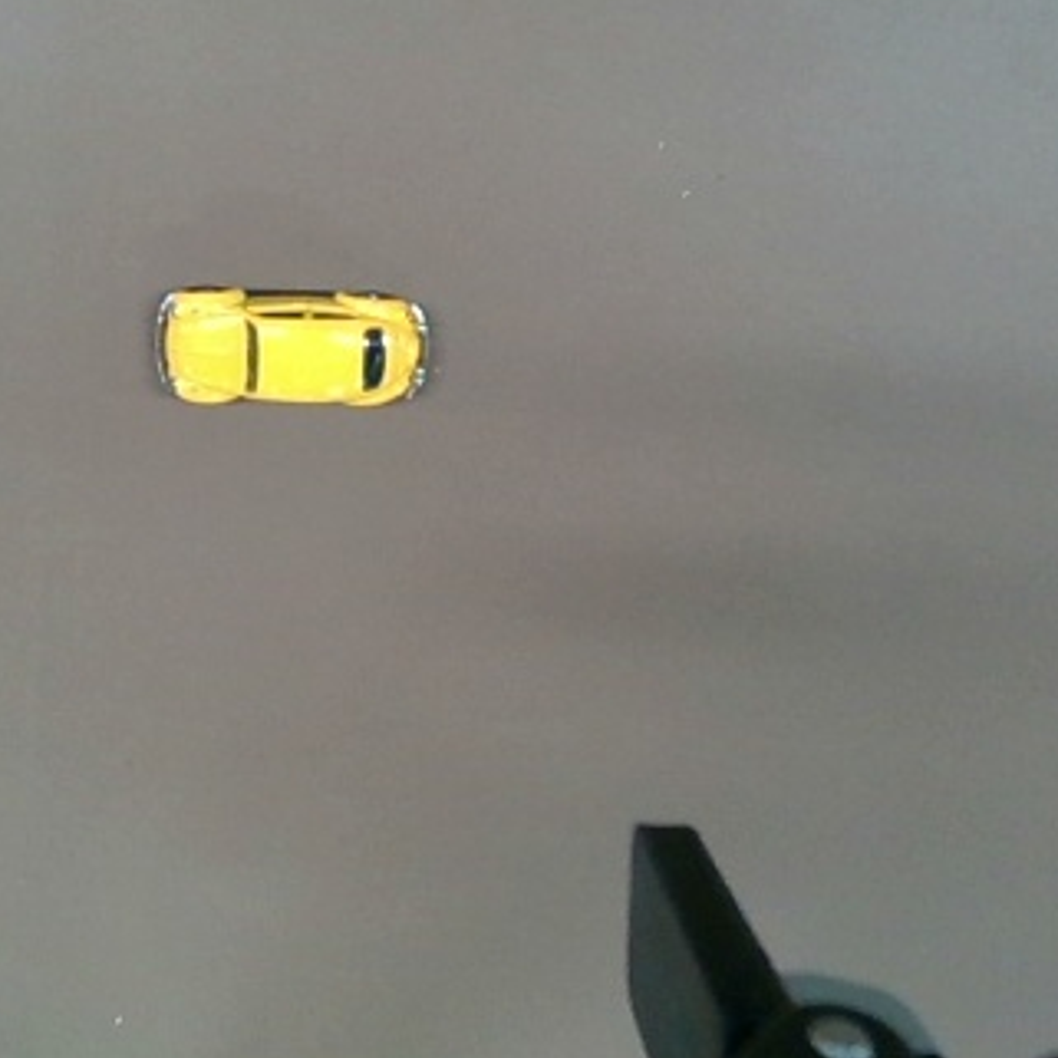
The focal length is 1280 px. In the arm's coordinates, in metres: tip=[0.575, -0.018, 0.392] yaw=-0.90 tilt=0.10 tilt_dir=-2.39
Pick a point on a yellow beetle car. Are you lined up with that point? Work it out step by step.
Yellow beetle car: at (281, 347)
Where the gripper would land: (306, 347)
Offset right in the image ≈ -0.010 m
Offset up in the image ≈ 0.000 m
Image right, in the arm's axes = (cos(yaw), sin(yaw)) = (cos(-0.90), sin(-0.90)) = (0.622, -0.783)
Image up, in the arm's axes = (-sin(yaw), cos(yaw)) = (0.783, 0.622)
Move = offset right × image right + offset up × image up = -0.010 × (0.622, -0.783) + 0.000 × (0.783, 0.622) = (-0.006, 0.008) m
Target = tip + move = (0.575, -0.018) + (-0.006, 0.008) = (0.569, -0.010) m
Length of the move = √((-0.006)² + 0.008²) = 0.010 m
Lined up (within 0.02 m)? 0.010 < 0.02, so yes
